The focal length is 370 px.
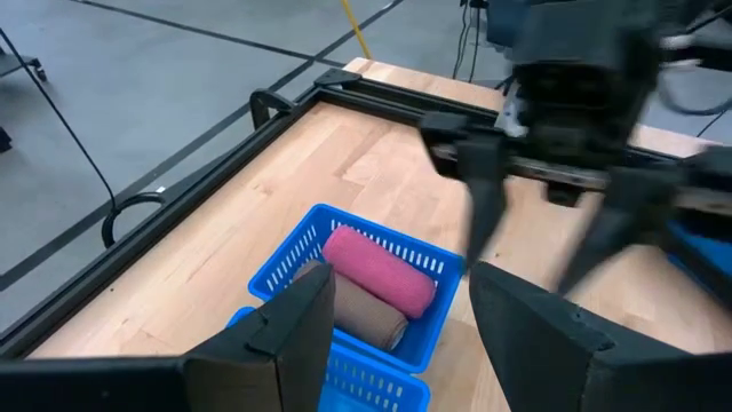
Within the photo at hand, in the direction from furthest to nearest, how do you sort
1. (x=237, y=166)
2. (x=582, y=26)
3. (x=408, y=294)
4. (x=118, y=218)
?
1. (x=118, y=218)
2. (x=237, y=166)
3. (x=408, y=294)
4. (x=582, y=26)

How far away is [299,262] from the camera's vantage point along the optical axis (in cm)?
35.0

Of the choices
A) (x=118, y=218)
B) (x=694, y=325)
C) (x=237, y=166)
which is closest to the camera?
(x=694, y=325)

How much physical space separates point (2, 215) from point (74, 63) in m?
1.49

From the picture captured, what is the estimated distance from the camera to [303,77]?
2454mm

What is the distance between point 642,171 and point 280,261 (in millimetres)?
263

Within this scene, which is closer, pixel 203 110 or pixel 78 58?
pixel 203 110

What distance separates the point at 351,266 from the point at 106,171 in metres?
1.94

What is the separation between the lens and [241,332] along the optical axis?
0.212 feet

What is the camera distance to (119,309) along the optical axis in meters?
0.34

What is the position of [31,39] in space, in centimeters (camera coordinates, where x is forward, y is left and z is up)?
(277.1, 254.8, 128.5)

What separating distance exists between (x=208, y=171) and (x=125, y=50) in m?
2.95

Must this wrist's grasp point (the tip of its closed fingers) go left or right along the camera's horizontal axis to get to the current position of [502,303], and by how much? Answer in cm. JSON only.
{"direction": "right", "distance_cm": 2.1}

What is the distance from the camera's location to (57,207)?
1.61 meters

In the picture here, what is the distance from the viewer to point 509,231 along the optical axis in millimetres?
420

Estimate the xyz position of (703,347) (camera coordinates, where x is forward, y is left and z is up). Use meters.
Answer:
(0.328, -0.300, -0.123)

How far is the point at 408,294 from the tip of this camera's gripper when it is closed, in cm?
20.8

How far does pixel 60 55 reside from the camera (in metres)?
2.61

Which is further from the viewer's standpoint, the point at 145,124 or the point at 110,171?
the point at 145,124

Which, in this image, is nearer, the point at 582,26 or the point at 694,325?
the point at 582,26

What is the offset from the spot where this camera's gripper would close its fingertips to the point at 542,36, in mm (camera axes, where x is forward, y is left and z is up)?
(64, -72, 101)

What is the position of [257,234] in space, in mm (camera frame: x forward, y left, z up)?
(409, 123, -27)

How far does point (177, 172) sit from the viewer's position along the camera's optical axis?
69.97 inches

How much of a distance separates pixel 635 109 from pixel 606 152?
0.02m

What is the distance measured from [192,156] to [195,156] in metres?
0.01

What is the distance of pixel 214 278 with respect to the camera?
367 mm

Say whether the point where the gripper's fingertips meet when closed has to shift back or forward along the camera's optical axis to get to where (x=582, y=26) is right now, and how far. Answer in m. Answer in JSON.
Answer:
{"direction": "forward", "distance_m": 0.055}
